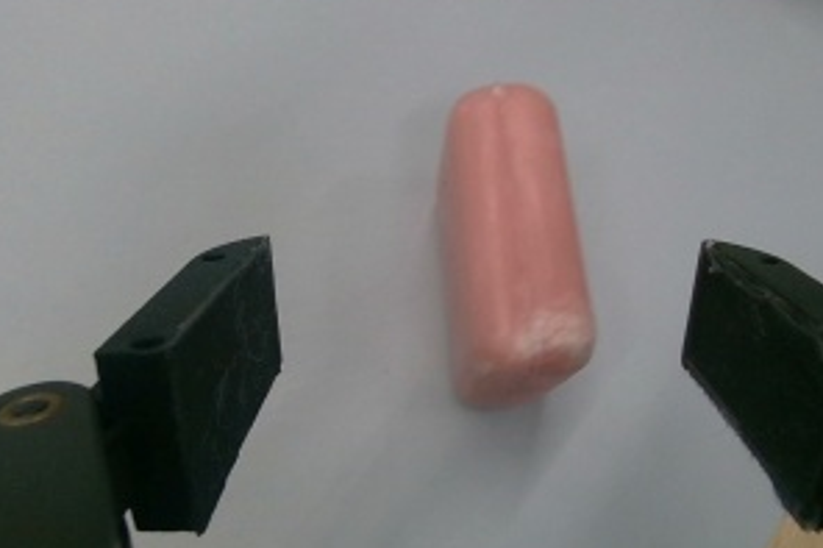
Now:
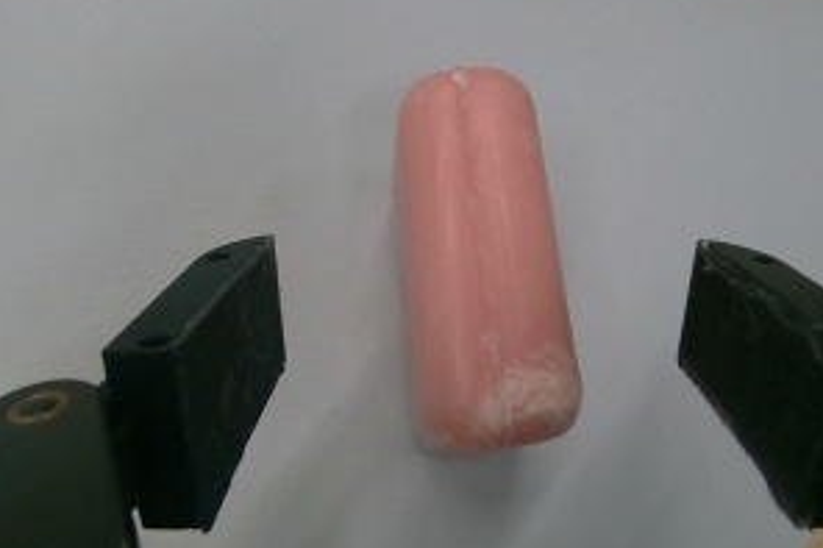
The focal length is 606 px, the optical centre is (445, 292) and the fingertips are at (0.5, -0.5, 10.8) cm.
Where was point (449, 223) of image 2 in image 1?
[490, 200]
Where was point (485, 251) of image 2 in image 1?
[518, 223]
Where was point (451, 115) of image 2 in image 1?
[491, 119]
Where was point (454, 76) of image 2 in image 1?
[494, 90]
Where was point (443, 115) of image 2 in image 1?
[485, 119]
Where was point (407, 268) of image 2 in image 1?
[454, 239]
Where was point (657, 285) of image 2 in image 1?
[663, 276]
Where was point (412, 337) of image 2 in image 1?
[458, 292]
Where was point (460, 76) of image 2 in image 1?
[499, 90]
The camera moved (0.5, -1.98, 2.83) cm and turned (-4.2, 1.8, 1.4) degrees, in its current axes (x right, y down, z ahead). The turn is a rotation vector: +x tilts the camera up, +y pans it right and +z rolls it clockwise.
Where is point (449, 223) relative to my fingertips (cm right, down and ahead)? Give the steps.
In image 1: (490, 200)
Lens distortion: small
Corrected for the turn = (490, 200) rotated by (4.2, -1.8, -1.4) degrees = (469, 153)
Disparity in y = 153 - 223 = -70 px
Pixels from centre = 153 - 292 = -139 px
Depth = (focal length * move down - pixels from centre * move ahead) / disparity = (606 * (-1.98) - (-139) * 2.83) / (-70) = (-1199.88 - (-393.37)) / (-70) = -806.51 / (-70) = 11.5 cm
Right of the camera = (x - centre x) * depth / focal length = (449 - 445) * 11.5 / 606 = 0.1 cm
Down from the camera = (y - centre y) * depth / focal length = (223 - 292) * 11.5 / 606 = -1.3 cm
From the fingertips = (right, down, depth) - fingertips = (0.1, -1.3, 11.5) - (0.5, -0.5, 10.8) = (-0.4, -0.8, 0.7) cm
If I closed now, would that point be between the fingertips? maybe
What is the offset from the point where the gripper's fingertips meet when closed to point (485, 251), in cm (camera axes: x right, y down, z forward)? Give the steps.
In image 1: (518, 223)
Lens distortion: small
Corrected for the turn = (518, 223) rotated by (4.2, -1.8, -1.4) degrees = (497, 176)
Disparity in y = 176 - 251 = -75 px
Pixels from centre = 176 - 292 = -116 px
Depth = (focal length * move down - pixels from centre * move ahead) / disparity = (606 * (-1.98) - (-116) * 2.83) / (-75) = (-1199.88 - (-328.28)) / (-75) = -871.6 / (-75) = 11.6 cm
Right of the camera = (x - centre x) * depth / focal length = (485 - 445) * 11.6 / 606 = 0.8 cm
Down from the camera = (y - centre y) * depth / focal length = (251 - 292) * 11.6 / 606 = -0.8 cm
From the fingertips = (right, down, depth) - fingertips = (0.8, -0.8, 11.6) - (0.5, -0.5, 10.8) = (0.3, -0.3, 0.8) cm
If I closed now, would that point be between the fingertips? maybe
